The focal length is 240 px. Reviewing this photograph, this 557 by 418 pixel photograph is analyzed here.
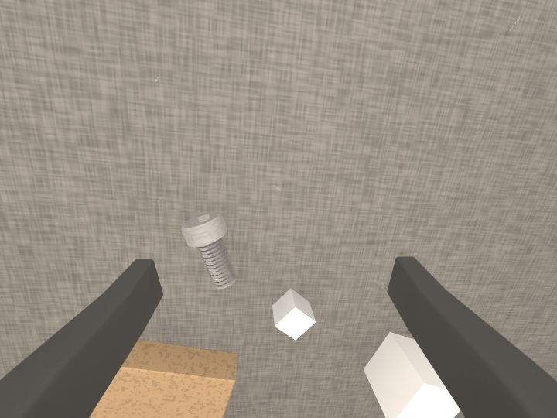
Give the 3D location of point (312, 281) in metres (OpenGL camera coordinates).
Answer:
(0.026, -0.054, -0.183)

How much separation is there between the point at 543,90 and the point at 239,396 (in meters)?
0.32

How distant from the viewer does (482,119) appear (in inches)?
6.19

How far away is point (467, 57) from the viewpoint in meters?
0.14

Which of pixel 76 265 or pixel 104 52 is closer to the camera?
pixel 104 52

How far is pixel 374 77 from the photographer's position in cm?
14.3

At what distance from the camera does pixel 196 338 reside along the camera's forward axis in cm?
18.9

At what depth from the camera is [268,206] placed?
0.16 meters

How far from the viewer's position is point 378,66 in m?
0.14

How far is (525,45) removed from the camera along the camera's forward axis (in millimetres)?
145

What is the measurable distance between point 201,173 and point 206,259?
0.05 meters

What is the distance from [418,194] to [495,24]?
10.4cm

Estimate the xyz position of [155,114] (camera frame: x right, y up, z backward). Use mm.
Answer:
(-69, 53, -137)

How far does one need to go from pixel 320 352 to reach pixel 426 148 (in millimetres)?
179

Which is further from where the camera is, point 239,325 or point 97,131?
point 239,325

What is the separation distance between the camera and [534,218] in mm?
186
